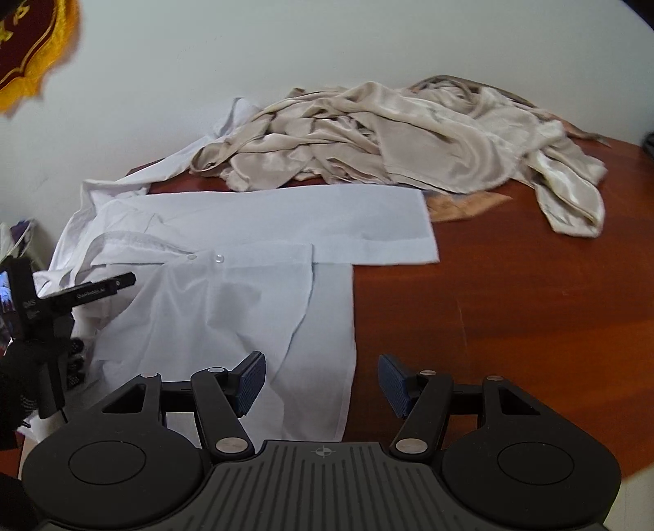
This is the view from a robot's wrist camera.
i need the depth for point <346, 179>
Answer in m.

0.394

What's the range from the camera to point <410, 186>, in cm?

35.5

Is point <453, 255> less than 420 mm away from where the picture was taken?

yes

